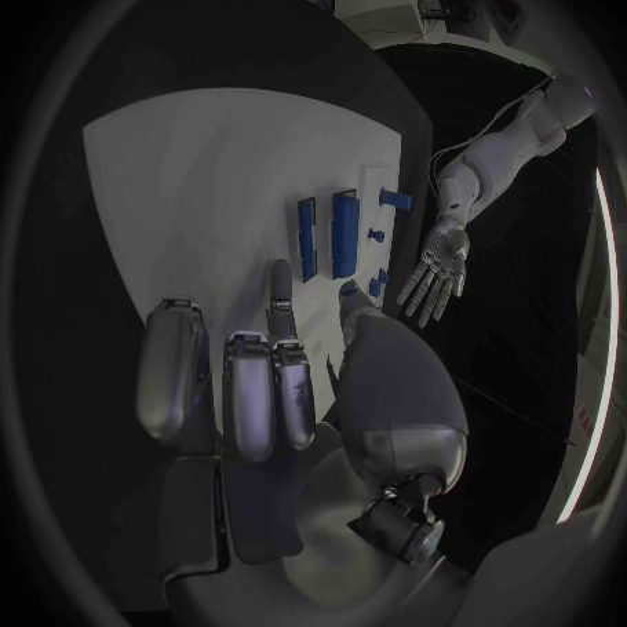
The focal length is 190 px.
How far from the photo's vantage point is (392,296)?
512 millimetres

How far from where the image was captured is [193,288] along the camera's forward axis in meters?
0.104

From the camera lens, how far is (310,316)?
212 mm

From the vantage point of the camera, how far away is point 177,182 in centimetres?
7.7

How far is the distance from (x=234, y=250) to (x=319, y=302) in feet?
0.388

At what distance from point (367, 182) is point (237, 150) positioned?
17.8cm

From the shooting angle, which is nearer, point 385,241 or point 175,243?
point 175,243

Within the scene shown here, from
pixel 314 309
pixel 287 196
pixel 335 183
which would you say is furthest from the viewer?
pixel 314 309

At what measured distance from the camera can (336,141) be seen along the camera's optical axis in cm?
15.7

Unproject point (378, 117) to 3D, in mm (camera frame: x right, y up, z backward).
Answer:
(90, 222, -197)

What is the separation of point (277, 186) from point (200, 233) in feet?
0.212

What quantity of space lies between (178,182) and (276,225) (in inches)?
3.06

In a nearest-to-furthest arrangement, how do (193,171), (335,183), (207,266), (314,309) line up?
(193,171) < (207,266) < (335,183) < (314,309)

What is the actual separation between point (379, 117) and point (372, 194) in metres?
0.098

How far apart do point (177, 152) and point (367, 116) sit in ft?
0.723

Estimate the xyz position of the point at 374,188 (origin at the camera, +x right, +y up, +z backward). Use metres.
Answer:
(0.086, 0.144, -0.235)

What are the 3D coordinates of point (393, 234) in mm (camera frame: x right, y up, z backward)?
(174, 138, -371)

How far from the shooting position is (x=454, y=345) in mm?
713

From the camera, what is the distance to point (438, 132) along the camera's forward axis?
77.1cm

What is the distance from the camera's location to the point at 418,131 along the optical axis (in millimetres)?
342

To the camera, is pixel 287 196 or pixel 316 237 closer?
pixel 287 196

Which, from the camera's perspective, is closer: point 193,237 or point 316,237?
point 193,237

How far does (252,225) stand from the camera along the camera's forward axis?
0.408 ft
